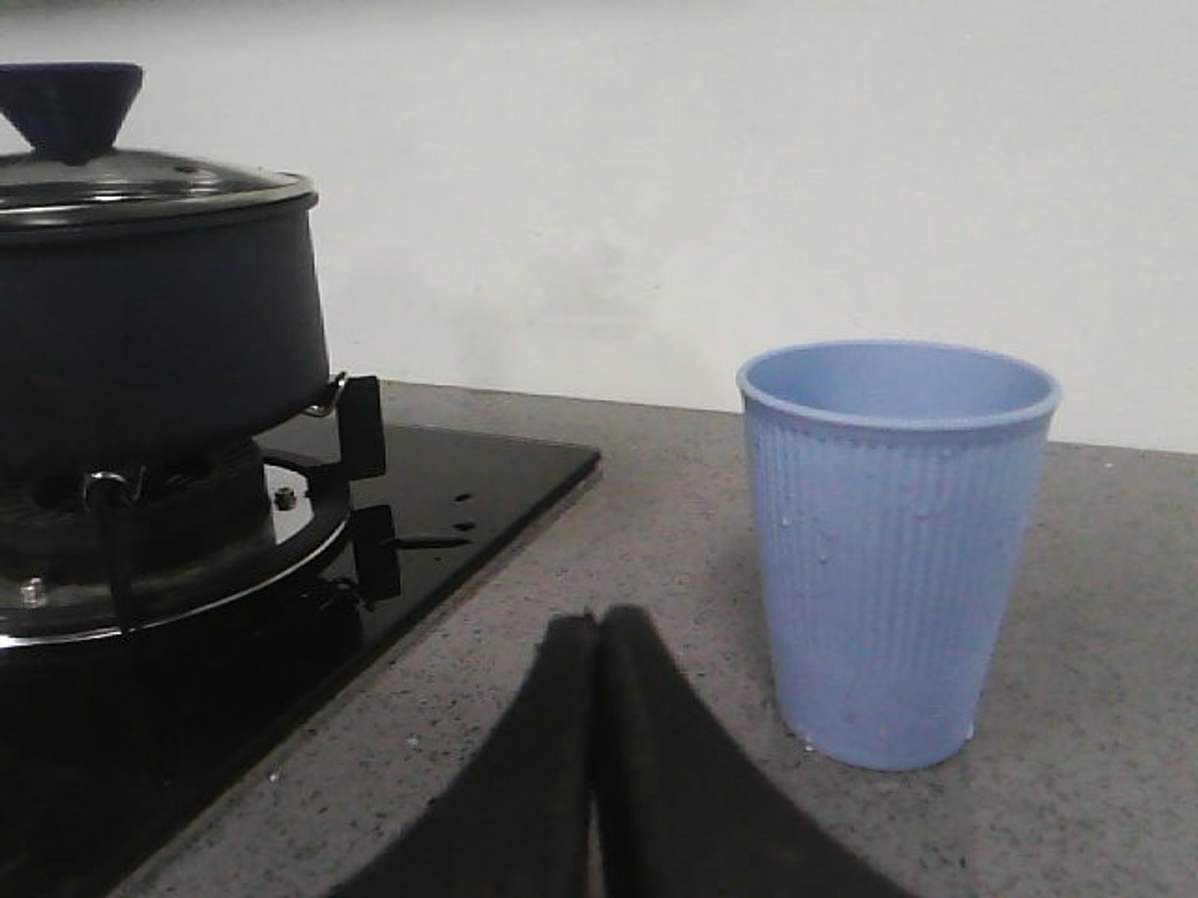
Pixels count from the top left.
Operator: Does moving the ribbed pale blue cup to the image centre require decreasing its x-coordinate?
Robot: yes
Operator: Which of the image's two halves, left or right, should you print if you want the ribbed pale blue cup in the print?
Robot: right
